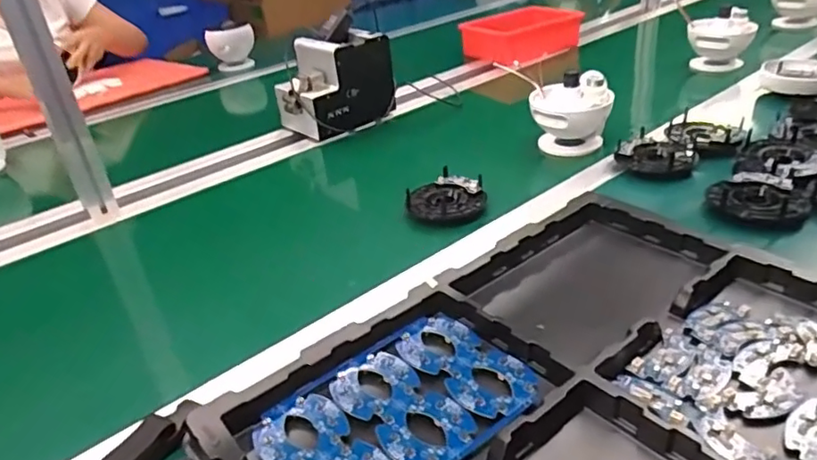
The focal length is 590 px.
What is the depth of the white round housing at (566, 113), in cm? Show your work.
Opposite edges: (571, 71), (571, 157)
Actual span ≈ 12.7 cm
Span in pixels = 157 − 71 = 86 px
Depth = focal length × actual span / span in pixels = 590 × 12.7 / 86 = 87.1 cm
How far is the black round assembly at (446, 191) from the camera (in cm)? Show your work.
Opposite edges: (405, 195), (487, 195)
Actual span ≈ 10.4 cm
Span in pixels = 487 − 405 = 82 px
Depth = focal length × actual span / span in pixels = 590 × 10.4 / 82 = 74.8 cm
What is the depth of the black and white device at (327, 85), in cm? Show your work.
Opposite edges: (273, 87), (395, 87)
Actual span ≈ 21.3 cm
Span in pixels = 395 − 273 = 122 px
Depth = focal length × actual span / span in pixels = 590 × 21.3 / 122 = 103.0 cm
